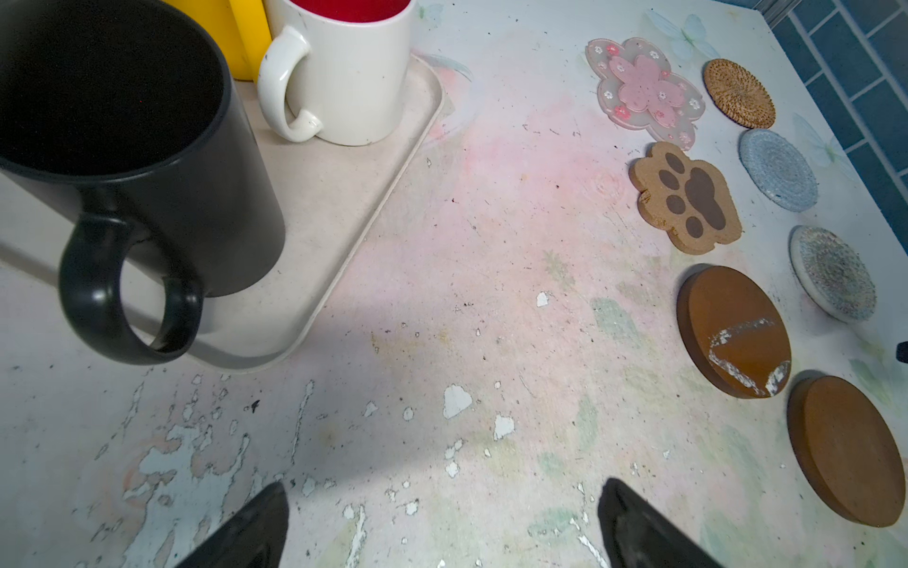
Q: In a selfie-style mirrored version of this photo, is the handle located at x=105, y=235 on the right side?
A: yes
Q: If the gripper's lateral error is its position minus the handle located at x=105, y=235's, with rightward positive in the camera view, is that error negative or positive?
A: positive
